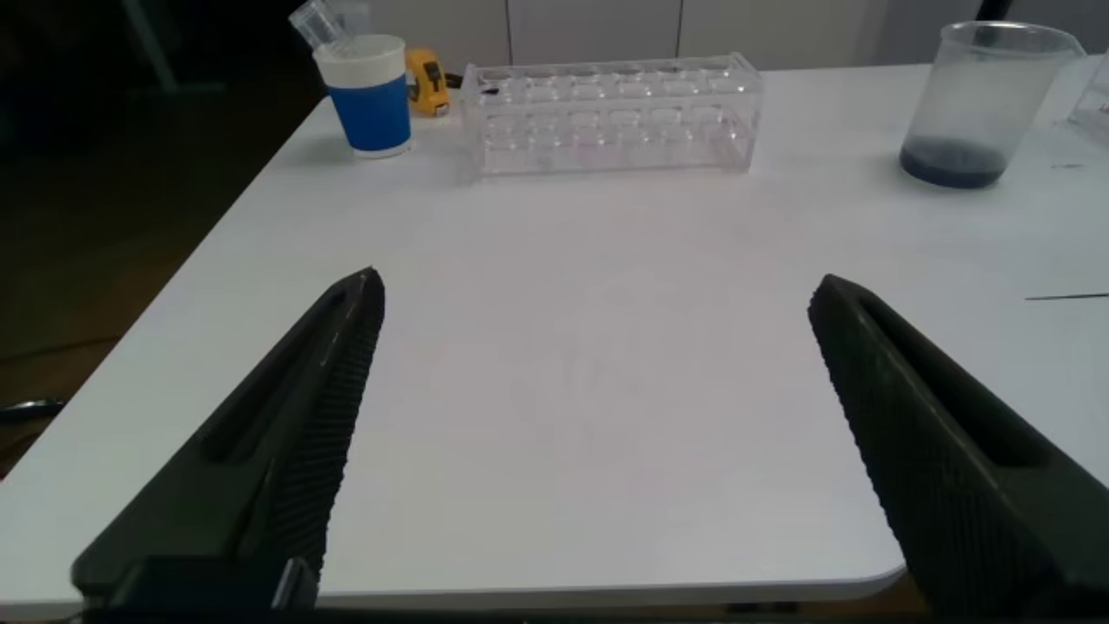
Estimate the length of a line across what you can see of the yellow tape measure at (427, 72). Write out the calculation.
Physical size: about 6.8 cm
Edges: (426, 48), (430, 116)
Size in pixels = sqrt((430 - 426)^2 + (116 - 48)^2) = 68 px
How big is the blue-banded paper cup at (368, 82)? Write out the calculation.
Physical size: about 10.6 cm
Edges: (355, 39), (392, 155)
Size in pixels = sqrt((392 - 355)^2 + (155 - 39)^2) = 122 px
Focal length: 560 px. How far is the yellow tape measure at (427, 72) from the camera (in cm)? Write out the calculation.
Distance from the camera = focal length * physical size / size in pixels = 560 * 6.8 / 68 = 56.0 cm
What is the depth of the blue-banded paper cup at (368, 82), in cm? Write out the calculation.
Distance from the camera = focal length * physical size / size in pixels = 560 * 10.6 / 122 = 48.7 cm
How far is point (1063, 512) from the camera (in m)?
0.066
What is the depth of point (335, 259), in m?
0.396
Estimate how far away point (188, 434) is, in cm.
28.2
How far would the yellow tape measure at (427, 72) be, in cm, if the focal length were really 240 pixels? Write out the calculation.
Distance from the camera = focal length * physical size / size in pixels = 240 * 6.8 / 68 = 24.0 cm
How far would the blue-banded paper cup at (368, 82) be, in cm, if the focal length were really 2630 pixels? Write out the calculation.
Distance from the camera = focal length * physical size / size in pixels = 2630 * 10.6 / 122 = 228.5 cm
